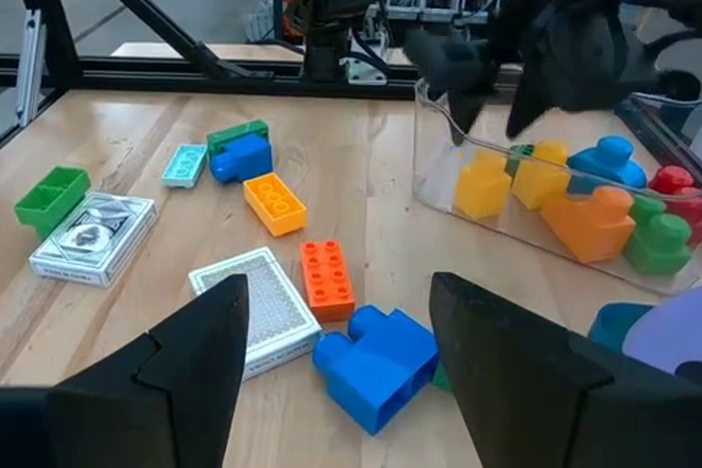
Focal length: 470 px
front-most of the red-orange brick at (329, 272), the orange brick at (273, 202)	the red-orange brick
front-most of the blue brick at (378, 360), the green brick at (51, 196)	the blue brick
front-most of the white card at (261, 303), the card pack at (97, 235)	the white card
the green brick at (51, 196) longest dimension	0.07 meters
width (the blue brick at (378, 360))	0.07 meters
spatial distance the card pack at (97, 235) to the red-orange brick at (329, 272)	0.20 meters
